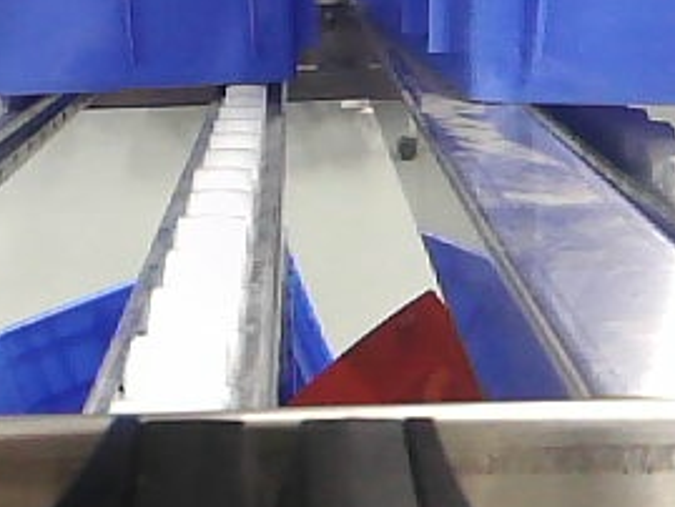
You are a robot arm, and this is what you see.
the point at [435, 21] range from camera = 503 mm
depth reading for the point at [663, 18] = 446 mm
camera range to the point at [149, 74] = 660 mm
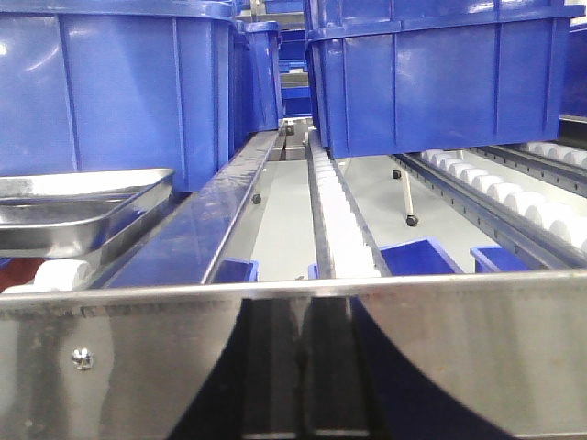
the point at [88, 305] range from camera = 168 mm
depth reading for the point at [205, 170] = 453 mm
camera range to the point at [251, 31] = 809 mm
